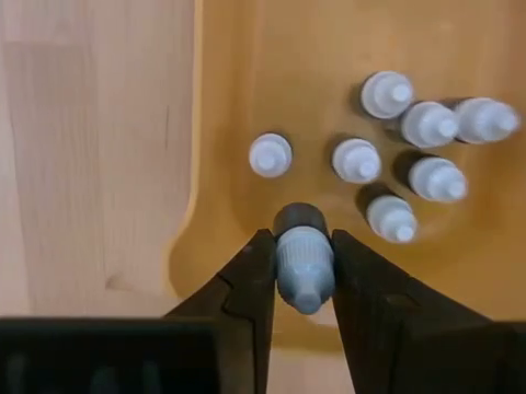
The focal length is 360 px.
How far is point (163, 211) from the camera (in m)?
0.185
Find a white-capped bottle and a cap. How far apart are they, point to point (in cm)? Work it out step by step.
White-capped bottle: pixel (356, 162), depth ≈ 13.6 cm
Cap: pixel (388, 89), depth ≈ 12.8 cm
Offset in the image plane ≈ 2.7 cm
Depth offset = 13.6 - 12.8 = 0.8 cm
Straight-line distance = √(offset in the image plane² + depth offset²) = √(2.7² + 0.8²) = 2.8 cm
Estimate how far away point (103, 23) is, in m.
0.167
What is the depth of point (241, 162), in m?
0.175
